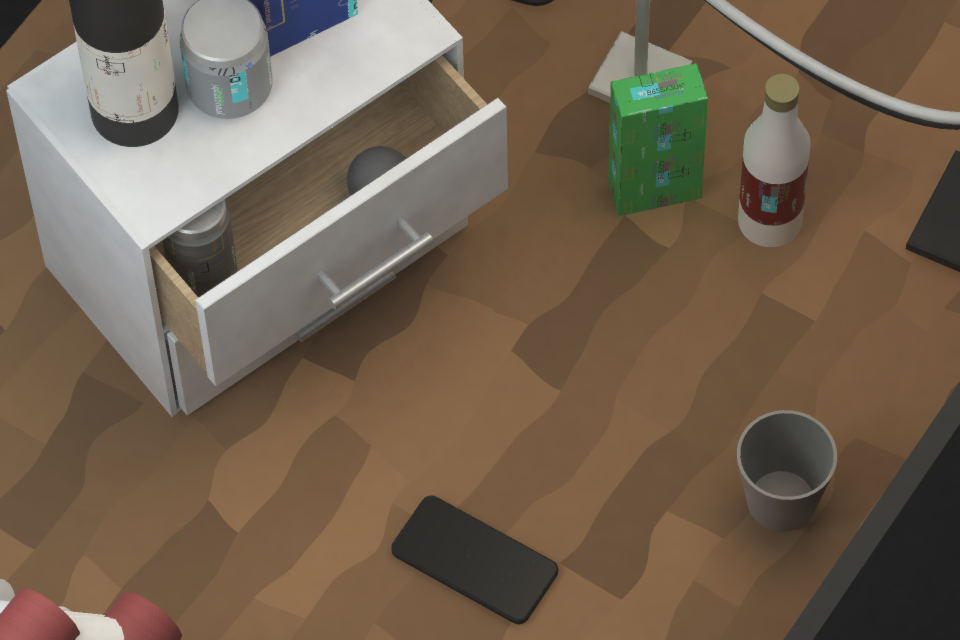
Q1. Can you measure the surface at 313,217 to the phone at 475,559? I need it in feet. Roughly is fine.
A1. 1

Q2. Please report the distance between the lens and the phone at 475,559. I need it in feet. Roughly is fine.
A2. 12

Q3. What depth does the camera see the bottle at 774,168 at? I need it in feet. Roughly is fine.
A3. 12

Q4. The surface at 463,578 is less than 8.9 feet from camera, true? Write 1 for yes and 0 for no.
A4. 0

